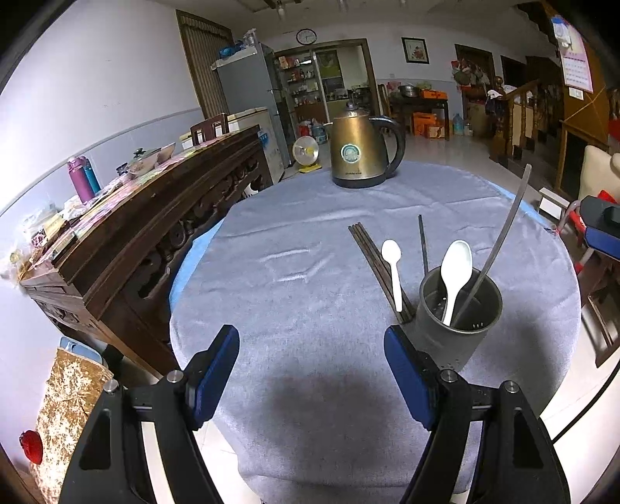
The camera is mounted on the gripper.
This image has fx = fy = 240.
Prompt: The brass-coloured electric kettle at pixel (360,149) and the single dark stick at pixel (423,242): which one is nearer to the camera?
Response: the single dark stick

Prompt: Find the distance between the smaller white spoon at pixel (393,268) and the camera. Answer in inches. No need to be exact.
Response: 13 inches

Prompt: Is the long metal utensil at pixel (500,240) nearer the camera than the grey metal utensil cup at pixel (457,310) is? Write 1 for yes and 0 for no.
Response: 1

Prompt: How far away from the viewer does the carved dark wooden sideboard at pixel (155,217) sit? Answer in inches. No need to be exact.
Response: 16 inches

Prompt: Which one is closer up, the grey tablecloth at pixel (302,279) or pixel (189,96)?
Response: the grey tablecloth at pixel (302,279)

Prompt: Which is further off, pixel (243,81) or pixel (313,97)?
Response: pixel (313,97)

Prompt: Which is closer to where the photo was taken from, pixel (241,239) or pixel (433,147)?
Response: pixel (241,239)

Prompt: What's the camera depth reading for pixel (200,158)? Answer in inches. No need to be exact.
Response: 22 inches

